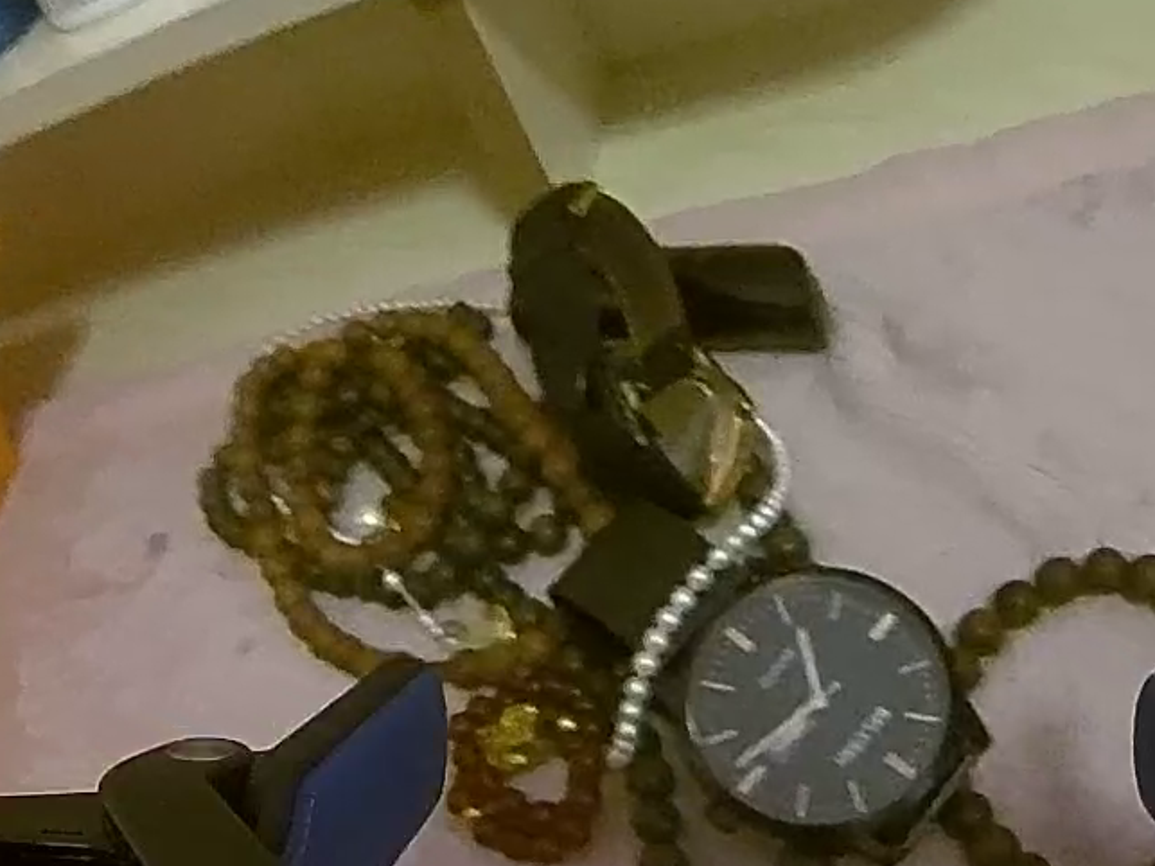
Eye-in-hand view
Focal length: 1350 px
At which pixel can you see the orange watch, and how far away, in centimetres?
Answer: I can't tell, because I don't see any orange watch.
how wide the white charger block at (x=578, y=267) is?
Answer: I can't answer that: there isn't a white charger block in the photo.
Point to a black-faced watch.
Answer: (x=812, y=689)
